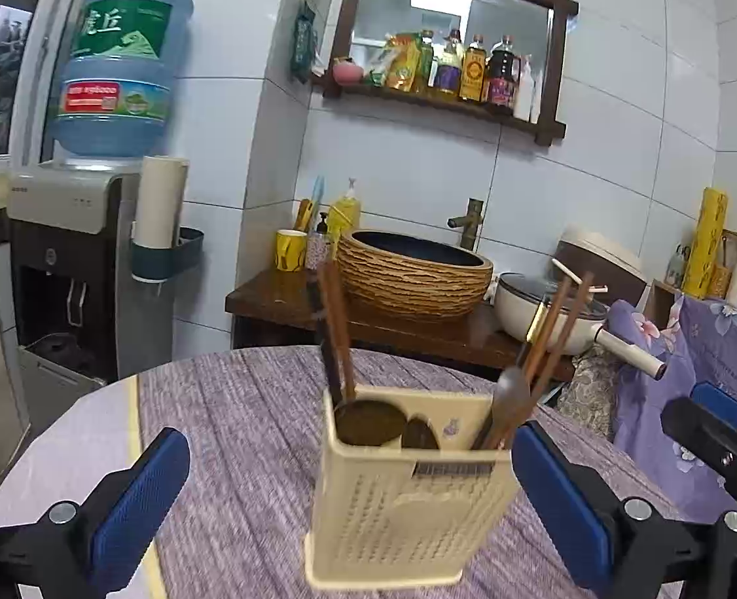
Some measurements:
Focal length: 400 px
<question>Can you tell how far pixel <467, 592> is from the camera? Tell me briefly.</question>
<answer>The distance between the lens and pixel <467, 592> is 26.1 centimeters.</answer>
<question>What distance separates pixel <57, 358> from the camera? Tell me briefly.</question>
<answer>The distance from the camera to pixel <57, 358> is 67.5 centimeters.</answer>
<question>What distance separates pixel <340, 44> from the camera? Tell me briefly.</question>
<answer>The camera sees pixel <340, 44> at a depth of 103.2 centimeters.</answer>
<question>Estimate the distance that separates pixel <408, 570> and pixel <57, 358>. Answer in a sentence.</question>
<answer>Measured in 3D, the distance from pixel <408, 570> to pixel <57, 358> is 82.7 centimeters.</answer>
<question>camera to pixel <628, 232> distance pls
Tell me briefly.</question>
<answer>Pixel <628, 232> sits 113.6 centimeters from the camera.</answer>
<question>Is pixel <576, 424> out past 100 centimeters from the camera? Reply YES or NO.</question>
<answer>NO.</answer>
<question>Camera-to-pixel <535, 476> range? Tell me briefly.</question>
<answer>The photo places pixel <535, 476> at a depth of 9.2 centimeters.</answer>
